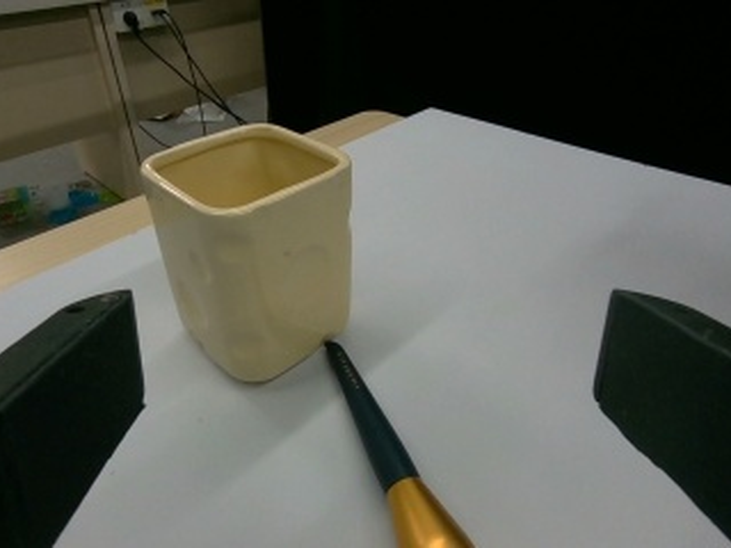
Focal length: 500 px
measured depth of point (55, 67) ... 128.7 cm
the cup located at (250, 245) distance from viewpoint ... 20.3 cm
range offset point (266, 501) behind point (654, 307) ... 13.4 cm
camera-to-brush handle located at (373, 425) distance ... 23.0 cm
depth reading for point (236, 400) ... 25.6 cm
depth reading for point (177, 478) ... 21.9 cm
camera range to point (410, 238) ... 38.7 cm
